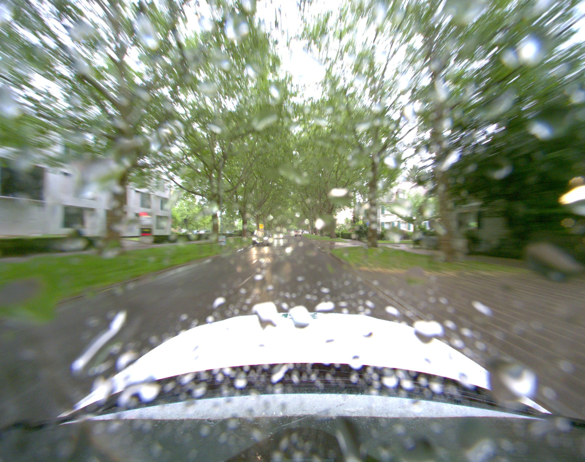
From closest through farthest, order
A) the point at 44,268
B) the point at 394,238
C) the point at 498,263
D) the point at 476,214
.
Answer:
the point at 44,268, the point at 498,263, the point at 476,214, the point at 394,238

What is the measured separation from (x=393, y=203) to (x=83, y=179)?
45.1m

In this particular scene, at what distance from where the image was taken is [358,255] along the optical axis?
450 inches

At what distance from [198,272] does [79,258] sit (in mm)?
5415

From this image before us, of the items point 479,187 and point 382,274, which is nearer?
point 382,274

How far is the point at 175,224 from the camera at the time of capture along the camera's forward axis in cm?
5308

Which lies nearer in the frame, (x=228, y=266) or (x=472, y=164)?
(x=228, y=266)

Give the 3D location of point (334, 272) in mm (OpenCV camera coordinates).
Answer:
(1356, 1525, 7851)

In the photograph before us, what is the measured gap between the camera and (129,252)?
11.9 metres

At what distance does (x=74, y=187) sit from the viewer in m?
24.1

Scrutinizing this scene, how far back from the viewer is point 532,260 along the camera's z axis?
10.2 metres

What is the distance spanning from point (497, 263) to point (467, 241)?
520 cm

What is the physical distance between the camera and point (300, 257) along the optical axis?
12.2m

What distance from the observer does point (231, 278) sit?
23.1 feet

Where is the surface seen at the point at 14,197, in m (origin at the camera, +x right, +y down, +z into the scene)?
(-24.44, -2.75, 18.97)

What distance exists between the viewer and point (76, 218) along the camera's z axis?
26.1 m

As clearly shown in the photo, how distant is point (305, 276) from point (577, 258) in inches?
437

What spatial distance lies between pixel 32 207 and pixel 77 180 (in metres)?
5.52

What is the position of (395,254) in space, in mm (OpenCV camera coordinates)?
(5539, 1345, 12259)

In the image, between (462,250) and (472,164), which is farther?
(462,250)

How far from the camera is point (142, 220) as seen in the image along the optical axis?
2188 cm

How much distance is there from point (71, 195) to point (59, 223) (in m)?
3.42

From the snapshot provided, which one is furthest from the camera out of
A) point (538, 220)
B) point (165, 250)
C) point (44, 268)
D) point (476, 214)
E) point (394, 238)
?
point (394, 238)
